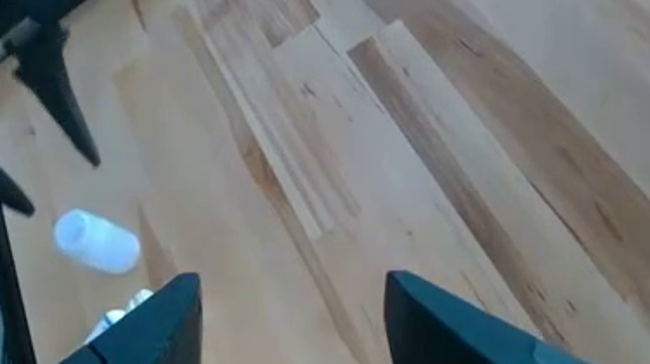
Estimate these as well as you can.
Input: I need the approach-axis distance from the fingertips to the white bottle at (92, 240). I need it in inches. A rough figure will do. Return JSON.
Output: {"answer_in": 9}
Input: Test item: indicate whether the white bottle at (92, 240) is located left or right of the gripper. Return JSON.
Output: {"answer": "left"}
